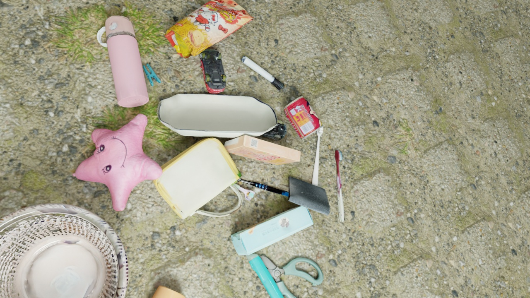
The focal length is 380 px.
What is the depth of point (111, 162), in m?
0.729
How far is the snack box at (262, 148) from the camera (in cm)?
86.2
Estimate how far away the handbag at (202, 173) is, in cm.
82.6
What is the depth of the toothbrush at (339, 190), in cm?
97.3
